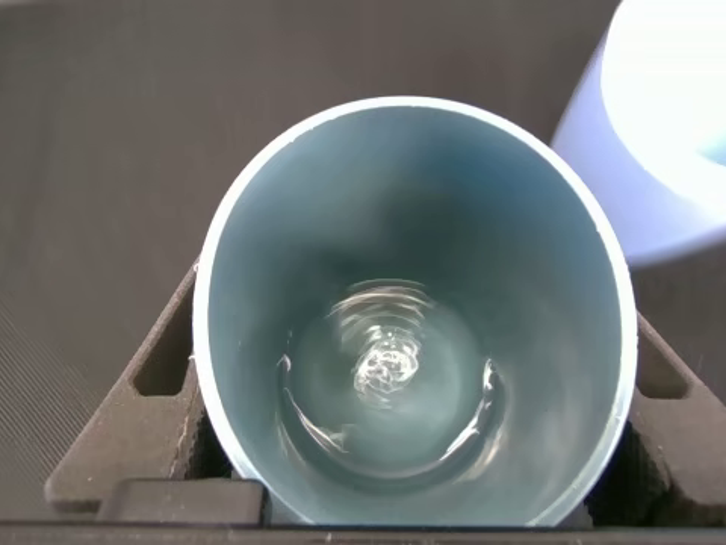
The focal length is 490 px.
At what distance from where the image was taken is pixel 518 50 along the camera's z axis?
0.879ft

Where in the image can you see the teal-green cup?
[416, 227]

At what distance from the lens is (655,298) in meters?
0.230

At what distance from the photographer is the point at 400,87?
10.49 inches

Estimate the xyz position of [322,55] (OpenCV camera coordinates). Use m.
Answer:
(-0.023, -0.122, 0.273)

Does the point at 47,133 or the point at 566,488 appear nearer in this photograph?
the point at 566,488

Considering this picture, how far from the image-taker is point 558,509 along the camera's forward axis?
74 millimetres

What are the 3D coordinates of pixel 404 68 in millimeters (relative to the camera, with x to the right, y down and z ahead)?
(23, -112, 269)

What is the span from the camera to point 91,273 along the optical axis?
241mm

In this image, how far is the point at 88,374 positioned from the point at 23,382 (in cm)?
3.2

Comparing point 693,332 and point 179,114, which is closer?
point 693,332

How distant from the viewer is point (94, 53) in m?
0.281

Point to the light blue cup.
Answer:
(688, 123)

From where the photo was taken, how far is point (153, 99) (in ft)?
0.887

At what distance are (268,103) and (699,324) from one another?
23.9 cm

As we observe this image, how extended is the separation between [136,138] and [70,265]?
0.254 feet

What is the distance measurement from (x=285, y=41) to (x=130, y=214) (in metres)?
0.130

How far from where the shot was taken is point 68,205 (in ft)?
0.829
